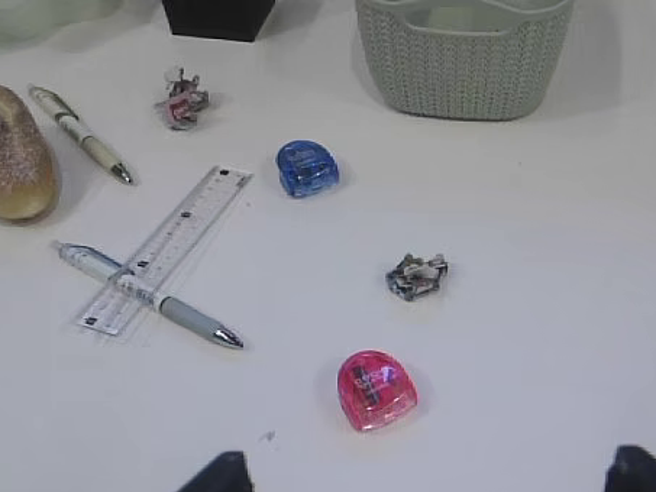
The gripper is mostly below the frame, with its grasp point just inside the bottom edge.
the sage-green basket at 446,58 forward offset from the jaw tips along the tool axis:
41 cm.
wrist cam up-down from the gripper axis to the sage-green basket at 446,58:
Up 3 cm.
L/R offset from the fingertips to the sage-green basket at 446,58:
Right 2 cm.
